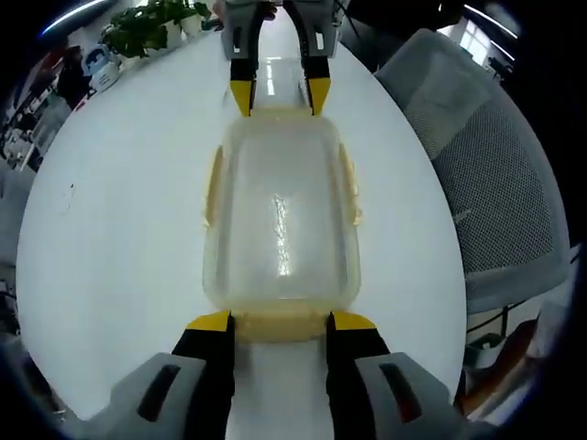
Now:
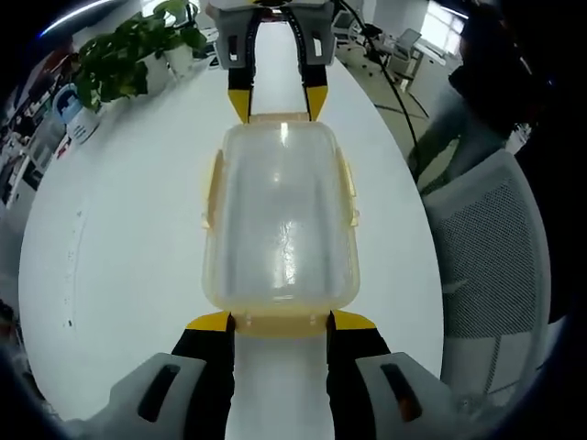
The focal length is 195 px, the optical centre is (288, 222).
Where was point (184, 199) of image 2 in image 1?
[203, 75]
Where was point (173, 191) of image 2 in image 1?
[195, 74]
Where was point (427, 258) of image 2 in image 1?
[384, 95]
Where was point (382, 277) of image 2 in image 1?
[343, 92]
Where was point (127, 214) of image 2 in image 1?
[156, 93]
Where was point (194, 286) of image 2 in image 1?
[204, 100]
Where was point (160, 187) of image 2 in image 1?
[184, 76]
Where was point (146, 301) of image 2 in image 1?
[160, 121]
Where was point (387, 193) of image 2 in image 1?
[344, 67]
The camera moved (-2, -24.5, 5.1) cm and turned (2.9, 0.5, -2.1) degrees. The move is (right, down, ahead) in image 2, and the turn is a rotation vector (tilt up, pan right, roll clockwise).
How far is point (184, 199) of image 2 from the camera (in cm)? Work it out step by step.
Match in image 1: (203, 75)
Lens distortion: too large to triangulate
Estimated depth: about 22.8 cm
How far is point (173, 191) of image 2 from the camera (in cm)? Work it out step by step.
Match in image 1: (195, 74)
Lens distortion: too large to triangulate
Estimated depth: about 23.2 cm
